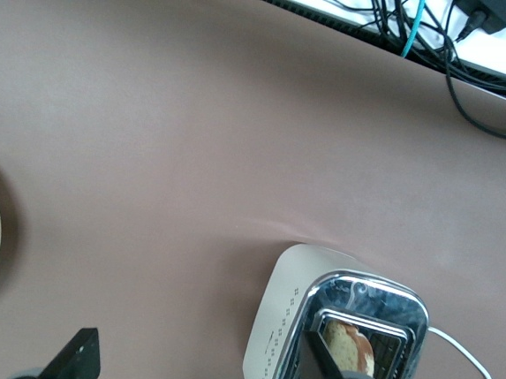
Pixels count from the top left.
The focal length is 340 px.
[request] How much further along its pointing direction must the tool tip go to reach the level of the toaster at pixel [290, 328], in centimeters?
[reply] Around 20.7 centimeters forward.
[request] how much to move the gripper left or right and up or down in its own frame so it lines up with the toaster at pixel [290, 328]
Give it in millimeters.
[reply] Move the gripper 85 millimeters to the right and 93 millimeters down.
